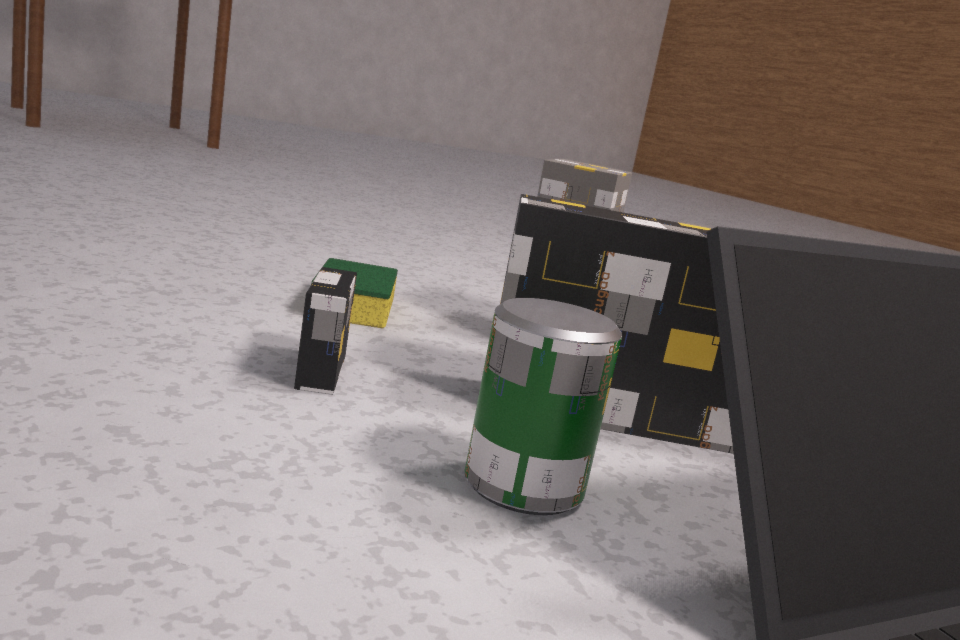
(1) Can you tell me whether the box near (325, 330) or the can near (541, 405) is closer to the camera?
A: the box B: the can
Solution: B
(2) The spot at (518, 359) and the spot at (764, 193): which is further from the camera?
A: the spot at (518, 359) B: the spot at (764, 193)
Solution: B
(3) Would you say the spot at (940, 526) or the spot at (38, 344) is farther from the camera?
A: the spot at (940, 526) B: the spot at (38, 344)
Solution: B
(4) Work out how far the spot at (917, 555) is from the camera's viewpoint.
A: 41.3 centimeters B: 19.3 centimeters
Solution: A
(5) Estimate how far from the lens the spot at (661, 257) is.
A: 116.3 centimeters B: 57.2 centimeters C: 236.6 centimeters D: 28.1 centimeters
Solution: B
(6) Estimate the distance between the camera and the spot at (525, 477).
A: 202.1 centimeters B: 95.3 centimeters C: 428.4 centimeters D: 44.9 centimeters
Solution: D
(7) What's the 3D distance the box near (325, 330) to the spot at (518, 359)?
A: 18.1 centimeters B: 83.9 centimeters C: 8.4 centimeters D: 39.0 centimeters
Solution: A
